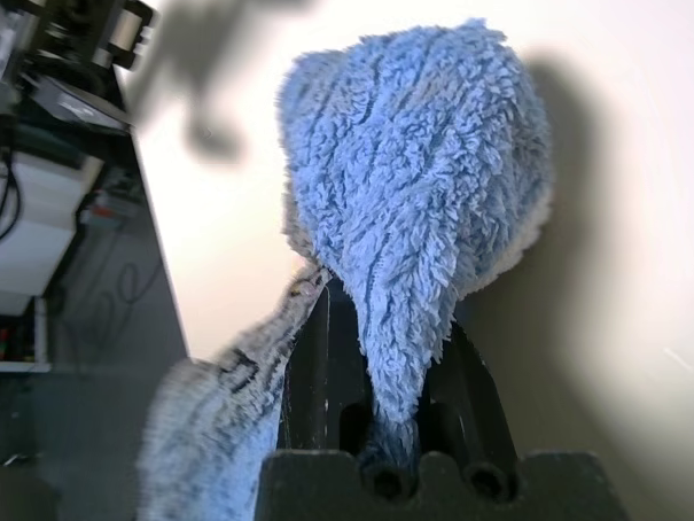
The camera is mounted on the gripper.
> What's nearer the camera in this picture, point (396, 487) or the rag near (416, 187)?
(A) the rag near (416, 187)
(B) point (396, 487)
B
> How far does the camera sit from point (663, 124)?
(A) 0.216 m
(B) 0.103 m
B
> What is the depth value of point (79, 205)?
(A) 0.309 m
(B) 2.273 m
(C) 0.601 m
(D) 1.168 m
B
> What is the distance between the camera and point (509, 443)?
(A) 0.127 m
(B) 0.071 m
B
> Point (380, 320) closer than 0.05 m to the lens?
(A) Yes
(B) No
B
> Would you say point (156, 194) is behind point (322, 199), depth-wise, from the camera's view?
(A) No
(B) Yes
B
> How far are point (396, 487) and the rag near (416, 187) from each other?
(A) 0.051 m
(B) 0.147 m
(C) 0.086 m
A
